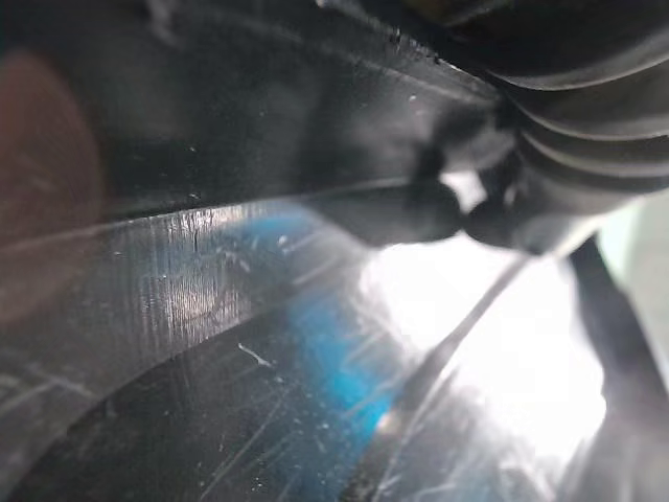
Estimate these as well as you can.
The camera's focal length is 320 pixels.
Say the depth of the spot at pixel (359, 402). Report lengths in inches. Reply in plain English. Along the camera's viewing axis, the spot at pixel (359, 402) is 3 inches out.
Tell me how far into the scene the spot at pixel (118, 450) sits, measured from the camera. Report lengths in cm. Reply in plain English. The spot at pixel (118, 450) has a depth from the camera of 6 centimeters.
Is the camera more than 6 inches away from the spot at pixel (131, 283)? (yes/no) no
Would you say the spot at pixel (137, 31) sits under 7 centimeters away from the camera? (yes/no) yes
